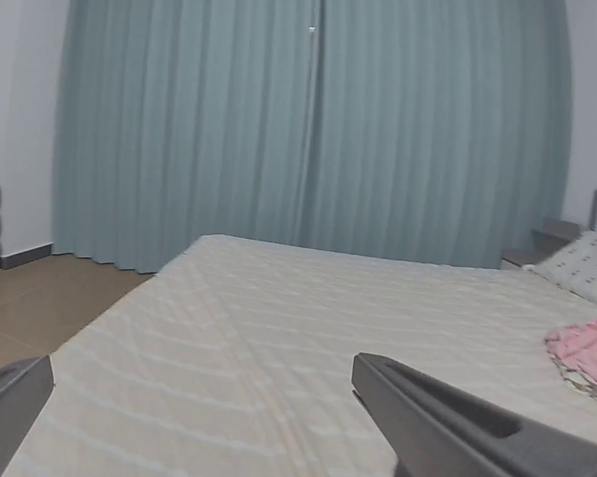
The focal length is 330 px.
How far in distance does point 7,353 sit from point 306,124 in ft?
5.83

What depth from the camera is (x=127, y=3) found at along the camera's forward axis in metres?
1.59

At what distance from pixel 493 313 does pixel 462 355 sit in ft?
1.20

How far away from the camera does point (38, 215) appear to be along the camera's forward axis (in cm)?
175.4

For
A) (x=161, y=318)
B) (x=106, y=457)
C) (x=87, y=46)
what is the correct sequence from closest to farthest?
(x=106, y=457) < (x=161, y=318) < (x=87, y=46)

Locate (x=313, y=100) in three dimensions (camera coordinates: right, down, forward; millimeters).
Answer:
(107, -745, 1739)

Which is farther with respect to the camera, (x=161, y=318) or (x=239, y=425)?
(x=161, y=318)

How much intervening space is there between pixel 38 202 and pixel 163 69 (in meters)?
1.24

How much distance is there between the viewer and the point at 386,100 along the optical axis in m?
1.74

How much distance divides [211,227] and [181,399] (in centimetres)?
150.8

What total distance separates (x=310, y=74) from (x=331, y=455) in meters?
1.75

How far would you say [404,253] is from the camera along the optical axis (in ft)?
6.25

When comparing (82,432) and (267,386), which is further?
(267,386)

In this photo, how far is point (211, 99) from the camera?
1.74 metres

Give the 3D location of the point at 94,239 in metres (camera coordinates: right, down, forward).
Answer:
(-1.352, 0.035, 1.922)

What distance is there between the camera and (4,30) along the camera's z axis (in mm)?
1186

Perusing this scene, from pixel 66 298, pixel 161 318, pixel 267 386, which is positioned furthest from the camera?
pixel 66 298

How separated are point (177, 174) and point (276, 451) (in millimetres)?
1720

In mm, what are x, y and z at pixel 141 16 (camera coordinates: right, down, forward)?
(-913, -1410, 1617)

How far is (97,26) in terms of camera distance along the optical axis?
1.62m

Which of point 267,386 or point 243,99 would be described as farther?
point 243,99

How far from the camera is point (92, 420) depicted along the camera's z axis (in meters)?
0.36

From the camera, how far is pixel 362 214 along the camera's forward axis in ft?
6.13
